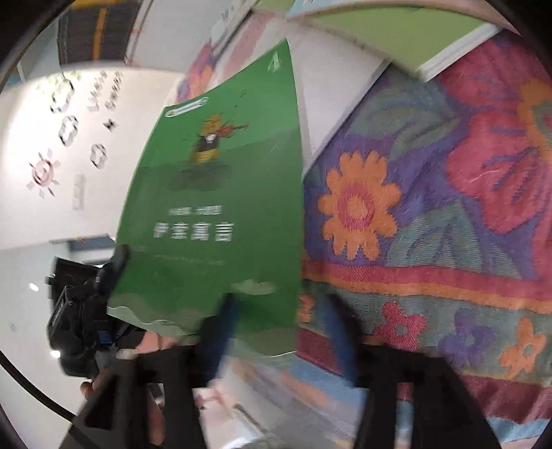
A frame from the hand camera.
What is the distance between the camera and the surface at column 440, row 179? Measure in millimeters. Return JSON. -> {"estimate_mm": 63}
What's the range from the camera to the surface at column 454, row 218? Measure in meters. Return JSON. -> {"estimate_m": 0.061}
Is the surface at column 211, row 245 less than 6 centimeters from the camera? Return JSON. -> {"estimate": false}
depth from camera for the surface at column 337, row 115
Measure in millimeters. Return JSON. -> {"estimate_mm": 92}
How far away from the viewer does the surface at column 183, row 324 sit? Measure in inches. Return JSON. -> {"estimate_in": 5.0}
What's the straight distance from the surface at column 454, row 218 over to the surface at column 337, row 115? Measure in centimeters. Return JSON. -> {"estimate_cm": 7.4}
